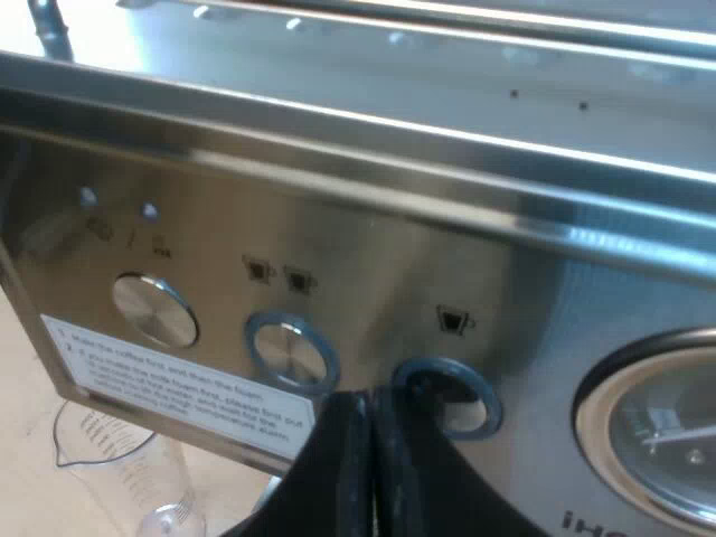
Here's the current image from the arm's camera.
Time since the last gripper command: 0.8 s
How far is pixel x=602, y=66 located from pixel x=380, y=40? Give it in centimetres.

Around 3.3 centimetres

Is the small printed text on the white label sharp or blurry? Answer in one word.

Blurry

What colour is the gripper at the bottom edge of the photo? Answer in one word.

Black

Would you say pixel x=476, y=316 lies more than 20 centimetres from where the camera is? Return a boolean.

False

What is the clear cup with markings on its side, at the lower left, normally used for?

It is normally used for measuring amounts of liquid.

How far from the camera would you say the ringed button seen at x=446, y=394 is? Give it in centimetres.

Around 11.9 centimetres

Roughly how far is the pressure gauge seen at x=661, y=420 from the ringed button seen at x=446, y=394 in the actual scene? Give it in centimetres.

Around 3.4 centimetres

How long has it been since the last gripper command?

It has been 0.8 s since the last gripper command.

